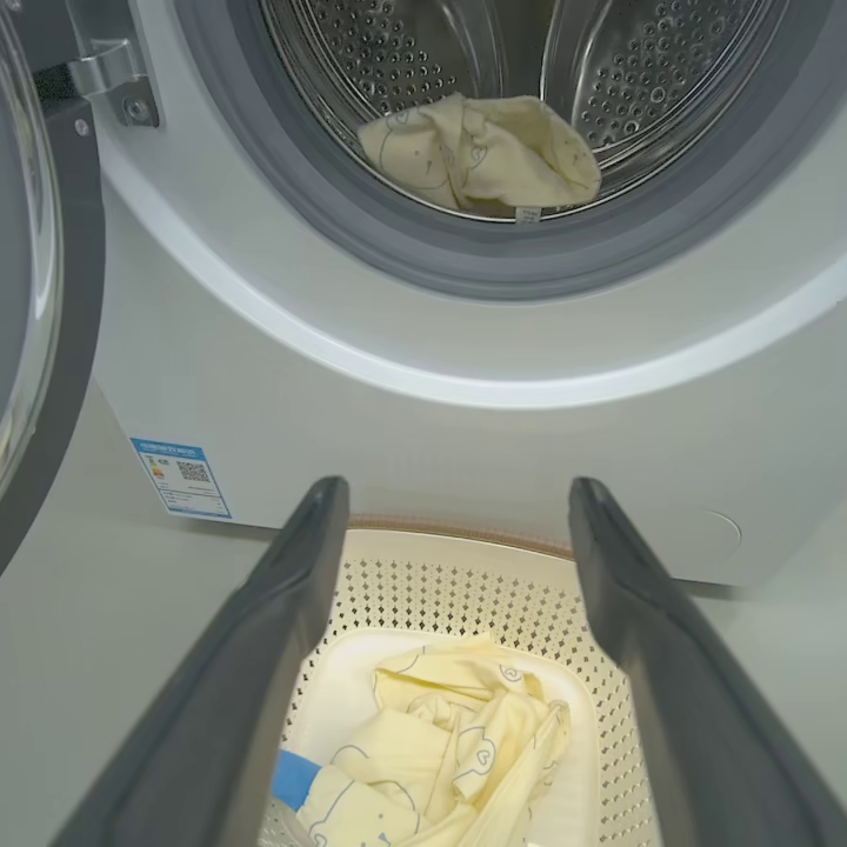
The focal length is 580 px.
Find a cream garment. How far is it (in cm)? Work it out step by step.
Pixel: (462, 148)
Endpoints: (478, 101), (480, 198)
Apparent size = √((480 - 478)² + (198 - 101)²) = 97 px
Physical size ≈ 6.5 cm
Distance = focal length · physical size / apparent size = 580 · 6.5 / 97 = 38.9 cm
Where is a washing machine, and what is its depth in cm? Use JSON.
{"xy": [394, 368], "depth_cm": 41.4}
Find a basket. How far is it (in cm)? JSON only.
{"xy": [431, 589], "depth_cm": 47.1}
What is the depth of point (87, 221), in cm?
28.4
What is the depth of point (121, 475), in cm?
62.8
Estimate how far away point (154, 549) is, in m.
0.565
